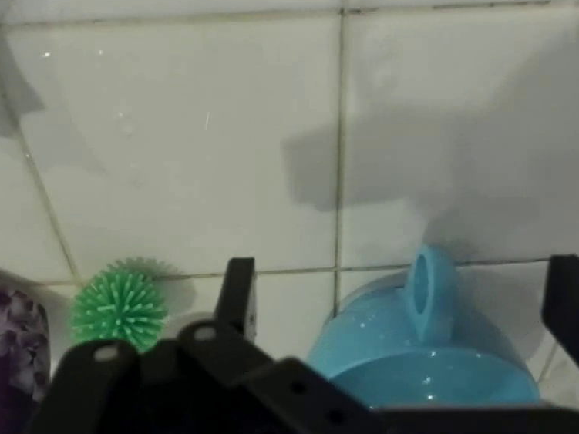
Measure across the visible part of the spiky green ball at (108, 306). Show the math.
Physical size ≈ 3.6 cm
Opposite edges: (73, 301), (165, 316)
Size in pixels = sqrt((165 - 73)^2 + (316 - 301)^2) = 93 px
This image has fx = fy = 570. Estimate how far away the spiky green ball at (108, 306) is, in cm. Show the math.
Depth = focal length * physical size / size in pixels = 570 * 3.6 / 93 = 22.1 cm
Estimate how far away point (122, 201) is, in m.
0.219
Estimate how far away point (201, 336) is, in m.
0.115
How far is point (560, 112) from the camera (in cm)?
19.8
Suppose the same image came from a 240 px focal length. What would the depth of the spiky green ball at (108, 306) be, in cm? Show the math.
Depth = focal length * physical size / size in pixels = 240 * 3.6 / 93 = 9.3 cm
